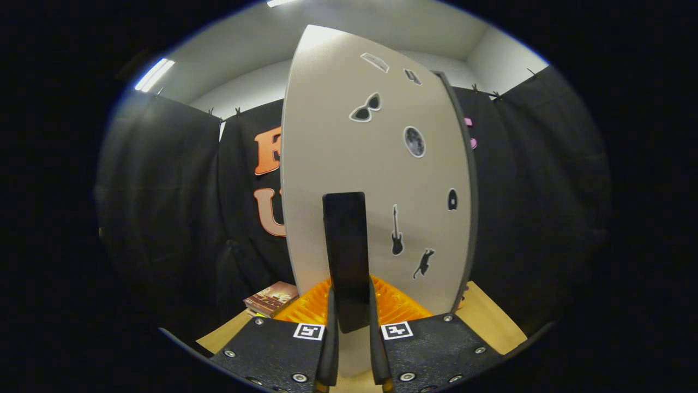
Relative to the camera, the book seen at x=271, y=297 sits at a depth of 558 millimeters.
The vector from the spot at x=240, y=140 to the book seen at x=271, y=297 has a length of 1050 millimeters.
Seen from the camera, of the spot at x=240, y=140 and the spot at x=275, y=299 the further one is the spot at x=240, y=140.
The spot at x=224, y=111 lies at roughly 990 millimeters from the camera.
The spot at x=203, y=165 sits 786 millimeters from the camera.
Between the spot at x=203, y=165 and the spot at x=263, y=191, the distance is 485 millimeters.
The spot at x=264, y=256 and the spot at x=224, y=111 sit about 1362 millimeters from each other.
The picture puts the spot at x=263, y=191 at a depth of 876 millimeters.
